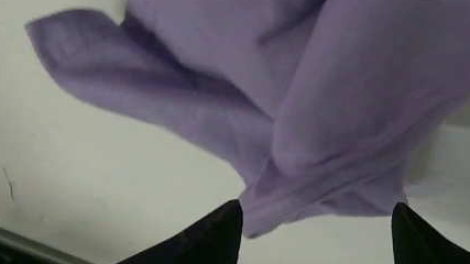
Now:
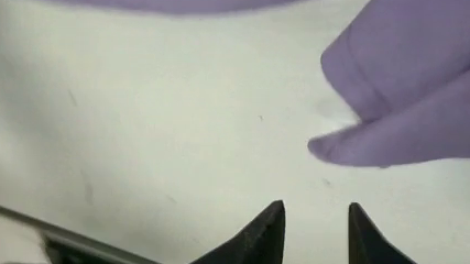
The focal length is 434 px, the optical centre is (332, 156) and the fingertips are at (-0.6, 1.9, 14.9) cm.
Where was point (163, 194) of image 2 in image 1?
[92, 197]
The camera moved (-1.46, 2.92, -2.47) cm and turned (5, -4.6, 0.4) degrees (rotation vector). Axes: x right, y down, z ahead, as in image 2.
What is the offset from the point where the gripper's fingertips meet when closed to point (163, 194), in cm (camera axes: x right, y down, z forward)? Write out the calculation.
In image 1: (92, 197)
Lens distortion: small
With the camera's turn undone = (92, 197) rotated by (-5, 4.6, -0.4) degrees = (134, 235)
Shift in y = 235 - 194 = 41 px
Pixels from centre = 235 - 156 = 79 px
Depth = (focal length * move down - pixels from centre * move ahead) / shift = (434 * 2.92 - 79 * (-2.47)) / 41 = (1267.28 - (-195.13)) / 41 = 1462.41 / 41 = 35.7 cm
Right of the camera = (x - centre x) * depth / focal length = (163 - 332) * 35.7 / 434 = -13.9 cm
Down from the camera = (y - centre y) * depth / focal length = (194 - 156) * 35.7 / 434 = 3.1 cm
Offset = (right, down, depth) - fingertips = (-13.9, 3.1, 35.7) - (-0.6, 1.9, 14.9) = (-13.3, 1.2, 20.8) cm
Is that point where the fingertips would close? no
